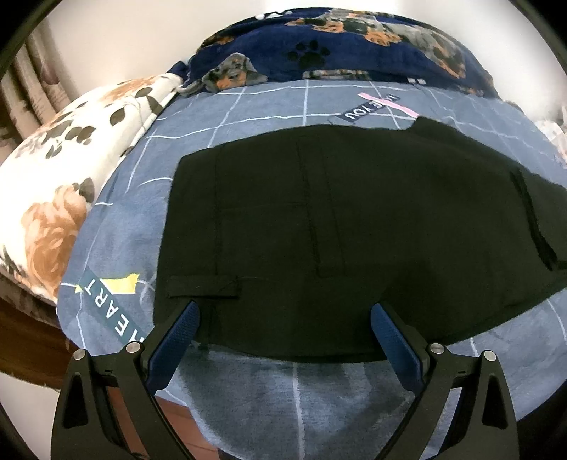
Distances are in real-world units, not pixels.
Between pixel x=162, y=207 and pixel x=400, y=190, the distance is 217 mm.
In camera coordinates, pixel x=426, y=323 has a depth of 106 mm.
Judging by eye, pixel x=400, y=190 is 144 mm from the camera.
In the comparison between pixel x=180, y=324 and pixel x=162, y=207, the closer to the camera is pixel x=180, y=324.
Pixel x=167, y=89 lies at roughly 386 mm from the camera.
Between pixel x=186, y=206 and pixel x=443, y=317, the lens is nearest to pixel x=443, y=317.
The vector from pixel x=186, y=206 to pixel x=180, y=324 has a length of 96 mm.
